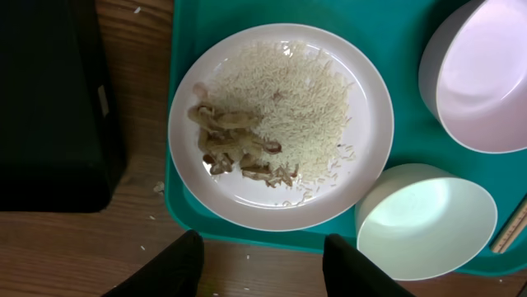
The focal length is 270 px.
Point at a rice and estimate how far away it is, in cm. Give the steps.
Pixel: (277, 82)
Endpoints: (243, 47), (335, 157)
Apparent size = √((335 - 243)² + (157 - 47)²) = 143 px
Real size ≈ 12.2 cm
Distance from the camera = focal length × real size / apparent size = 270 × 12.2 / 143 = 23.0 cm
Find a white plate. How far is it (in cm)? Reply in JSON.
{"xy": [257, 206], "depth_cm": 26.7}
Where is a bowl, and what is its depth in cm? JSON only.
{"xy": [426, 213], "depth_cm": 27.7}
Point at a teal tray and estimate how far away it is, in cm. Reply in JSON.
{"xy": [389, 25], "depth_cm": 20.4}
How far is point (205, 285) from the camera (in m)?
0.331
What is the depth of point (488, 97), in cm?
22.2
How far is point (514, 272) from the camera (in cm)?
32.9
